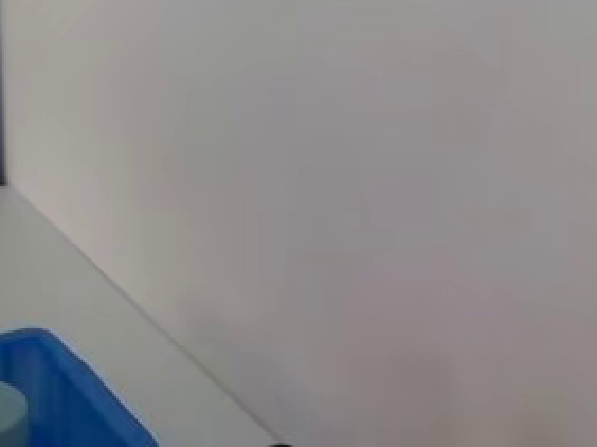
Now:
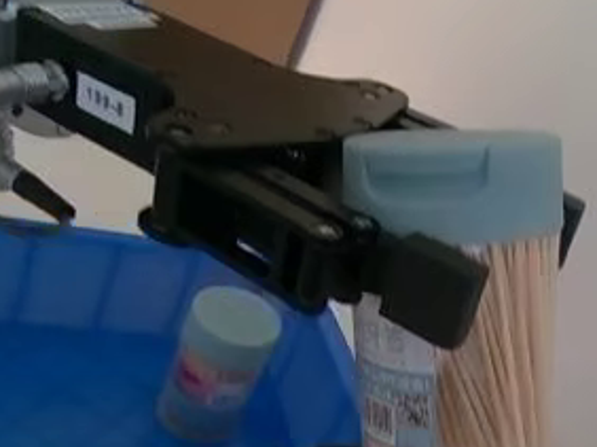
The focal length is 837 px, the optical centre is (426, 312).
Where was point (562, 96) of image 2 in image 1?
[233, 81]
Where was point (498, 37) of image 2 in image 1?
[160, 42]
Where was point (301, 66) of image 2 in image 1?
[5, 131]
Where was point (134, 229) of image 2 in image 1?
out of view
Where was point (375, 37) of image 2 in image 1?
[57, 79]
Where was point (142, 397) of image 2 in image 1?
out of view
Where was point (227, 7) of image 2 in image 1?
out of view
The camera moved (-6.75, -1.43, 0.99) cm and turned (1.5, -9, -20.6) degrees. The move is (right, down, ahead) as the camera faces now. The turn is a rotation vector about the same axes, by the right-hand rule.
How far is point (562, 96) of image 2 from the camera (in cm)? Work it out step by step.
Same point in image 1: (233, 81)
Lens distortion: small
With the camera's turn undone = (233, 81) rotated by (-1.5, 9, 20.6) degrees = (453, 79)
Disparity in x = 453 - 562 = -109 px
Pixels from centre = 453 - 426 = 27 px
Depth = (focal length × move right - pixels from centre × move ahead) / disparity = (837 × (-6.75) - 27 × 0.99) / (-109) = (-5649.75 - 26.73) / (-109) = -5676.48 / (-109) = 52.1 cm
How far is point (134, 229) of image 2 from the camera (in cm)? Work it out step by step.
Same point in image 1: out of view, so can't triangulate
Depth ≈ 59.5 cm
